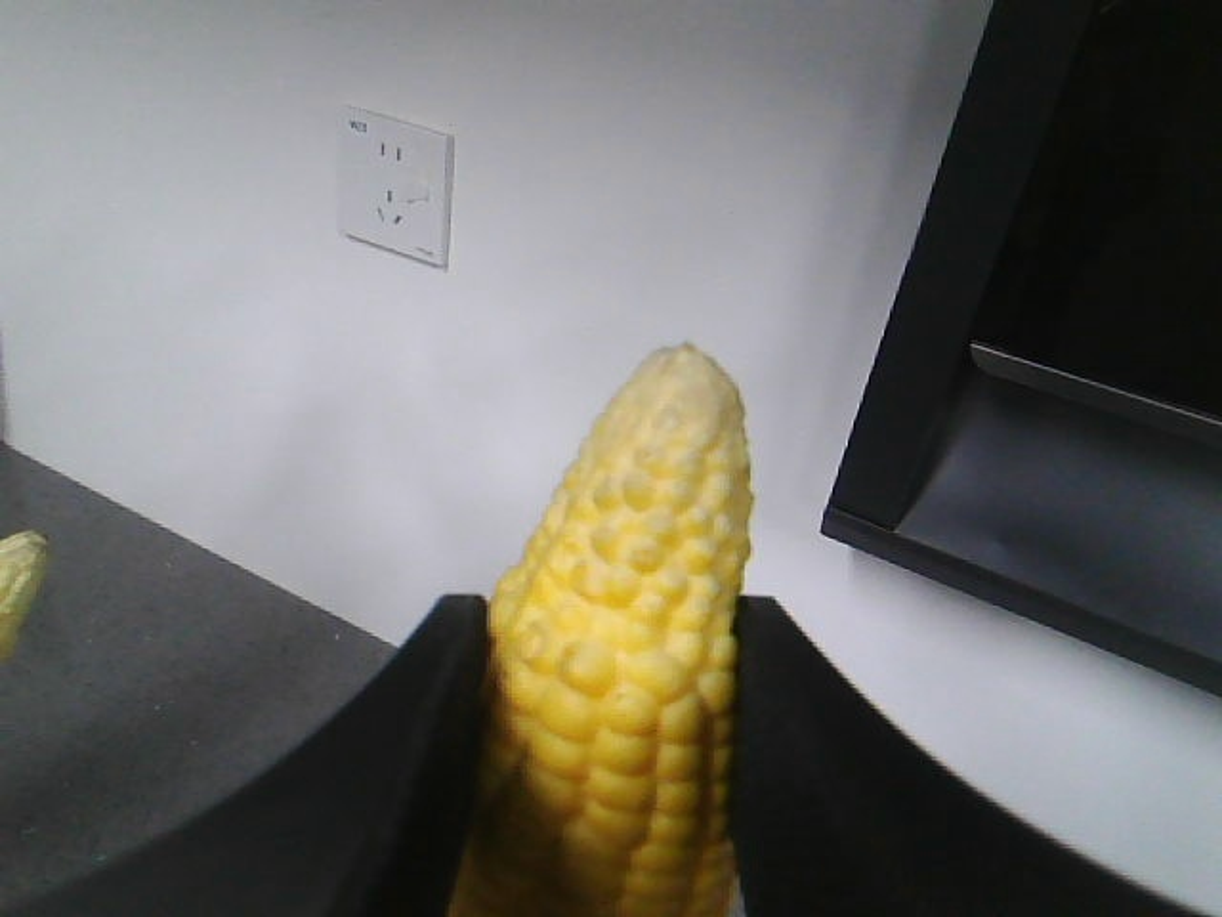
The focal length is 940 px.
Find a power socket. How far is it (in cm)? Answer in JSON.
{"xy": [396, 163], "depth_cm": 62.9}
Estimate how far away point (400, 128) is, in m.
0.618
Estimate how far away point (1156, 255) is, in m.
0.387
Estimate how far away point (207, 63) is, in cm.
67.5
